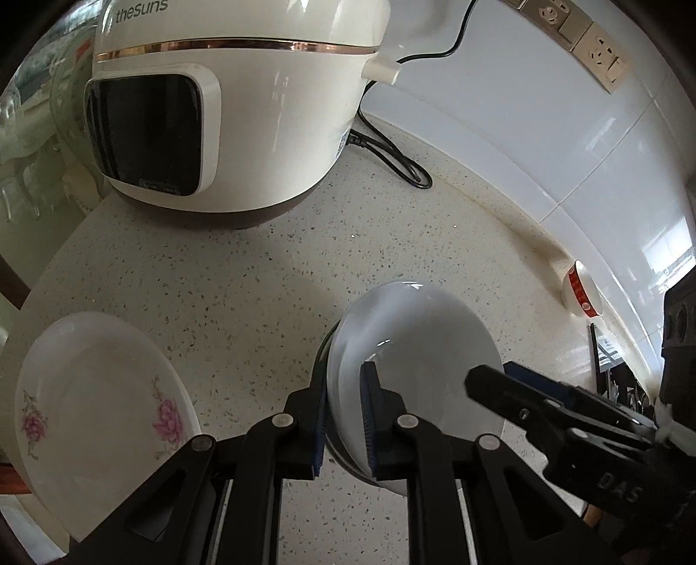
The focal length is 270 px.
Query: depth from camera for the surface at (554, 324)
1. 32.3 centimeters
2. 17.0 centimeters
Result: 1
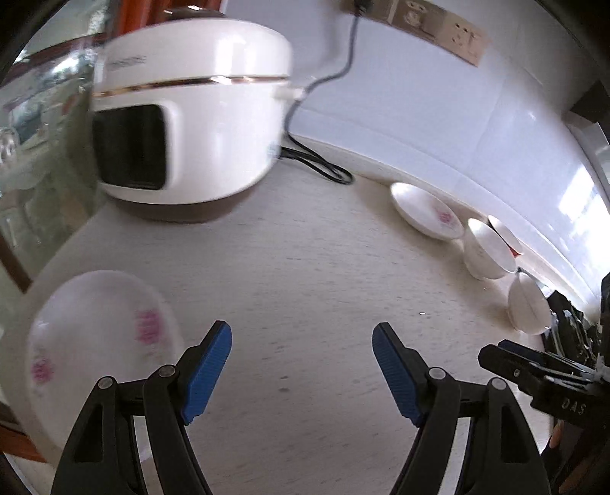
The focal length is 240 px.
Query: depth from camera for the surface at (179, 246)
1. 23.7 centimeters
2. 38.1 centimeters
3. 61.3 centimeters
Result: 1
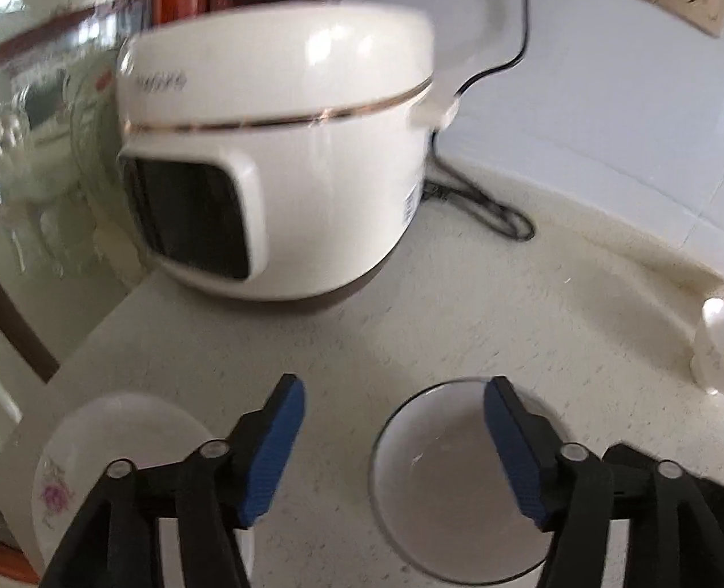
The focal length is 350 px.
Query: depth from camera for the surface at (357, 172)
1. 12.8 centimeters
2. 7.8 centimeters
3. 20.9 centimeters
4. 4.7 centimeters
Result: 3
